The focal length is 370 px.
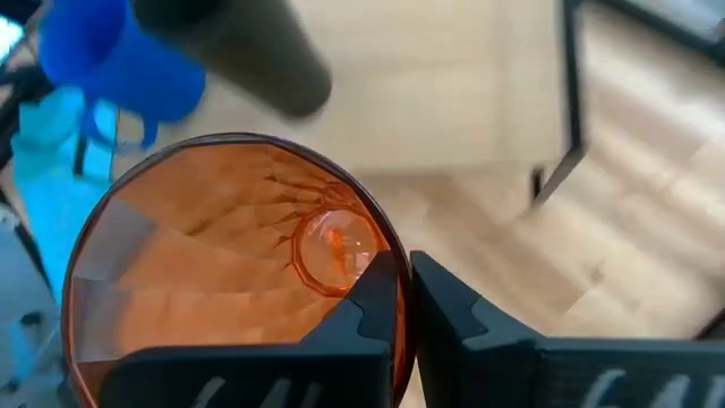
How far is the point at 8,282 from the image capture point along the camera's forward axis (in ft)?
6.031

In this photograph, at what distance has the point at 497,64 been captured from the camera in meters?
0.271

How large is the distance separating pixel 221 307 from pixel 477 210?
0.323 meters

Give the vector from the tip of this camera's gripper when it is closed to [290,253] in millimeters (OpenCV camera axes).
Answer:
(-39, -1, 29)

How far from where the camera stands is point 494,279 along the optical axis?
38.0 cm

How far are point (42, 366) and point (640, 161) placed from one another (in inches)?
85.77

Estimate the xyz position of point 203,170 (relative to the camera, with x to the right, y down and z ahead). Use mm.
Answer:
(-52, -11, 116)

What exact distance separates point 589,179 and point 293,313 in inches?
14.05

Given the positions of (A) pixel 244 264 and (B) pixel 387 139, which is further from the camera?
(B) pixel 387 139

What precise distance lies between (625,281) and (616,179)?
10.0cm

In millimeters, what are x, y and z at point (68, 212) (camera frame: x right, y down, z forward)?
(-463, 10, 564)

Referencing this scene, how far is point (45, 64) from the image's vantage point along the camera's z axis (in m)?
0.269

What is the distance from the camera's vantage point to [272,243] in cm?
13.6

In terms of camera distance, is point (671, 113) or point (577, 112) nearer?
point (577, 112)

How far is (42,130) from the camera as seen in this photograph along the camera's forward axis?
590mm

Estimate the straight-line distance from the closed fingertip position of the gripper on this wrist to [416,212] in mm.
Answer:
314

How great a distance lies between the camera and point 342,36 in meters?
0.316

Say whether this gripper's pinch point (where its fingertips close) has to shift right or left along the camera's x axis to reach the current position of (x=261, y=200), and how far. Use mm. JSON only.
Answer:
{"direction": "left", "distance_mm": 48}

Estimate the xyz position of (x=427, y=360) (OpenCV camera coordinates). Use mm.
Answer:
(13, 34, 80)

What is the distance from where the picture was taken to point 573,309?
0.353 m

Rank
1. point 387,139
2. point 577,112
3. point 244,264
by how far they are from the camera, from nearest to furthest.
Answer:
point 244,264, point 577,112, point 387,139

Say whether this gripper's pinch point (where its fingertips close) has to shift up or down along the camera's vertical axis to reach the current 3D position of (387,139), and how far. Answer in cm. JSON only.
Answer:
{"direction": "up", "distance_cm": 7.0}

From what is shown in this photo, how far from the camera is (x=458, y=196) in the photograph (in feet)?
1.342

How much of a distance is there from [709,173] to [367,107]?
331mm

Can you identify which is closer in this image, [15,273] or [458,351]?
[458,351]

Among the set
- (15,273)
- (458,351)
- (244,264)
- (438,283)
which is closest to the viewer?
(458,351)

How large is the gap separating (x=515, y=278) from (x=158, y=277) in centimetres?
34.0
